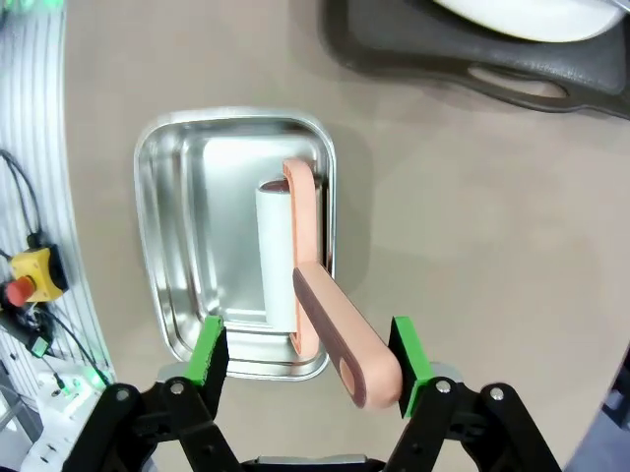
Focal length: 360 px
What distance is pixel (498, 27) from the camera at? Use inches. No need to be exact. Around 7in.
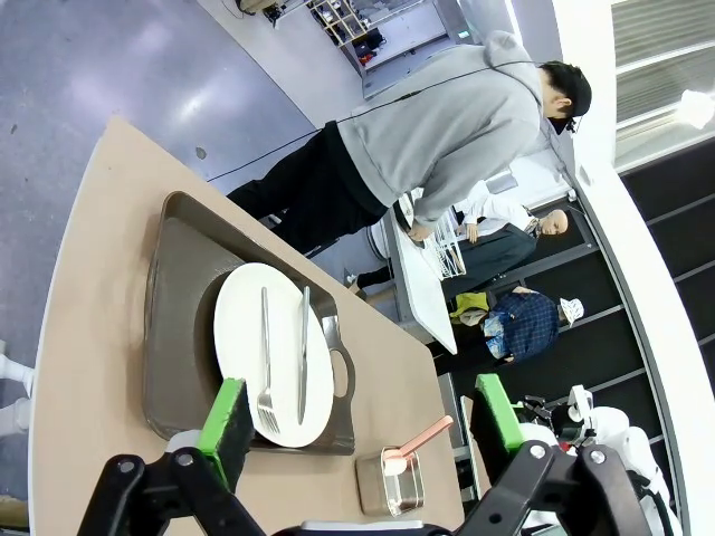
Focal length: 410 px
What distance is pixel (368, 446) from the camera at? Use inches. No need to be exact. Around 27in.
